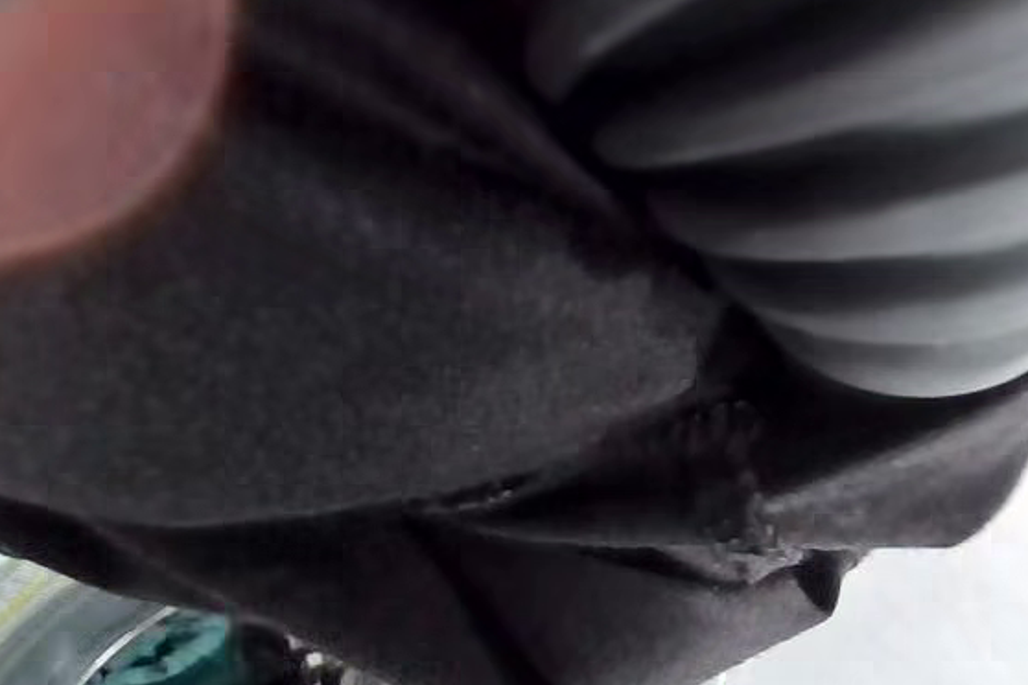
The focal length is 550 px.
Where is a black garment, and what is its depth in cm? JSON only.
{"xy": [400, 400], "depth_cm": 6.5}
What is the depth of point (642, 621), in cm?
9.6
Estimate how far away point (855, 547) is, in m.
0.096
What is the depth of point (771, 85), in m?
0.053
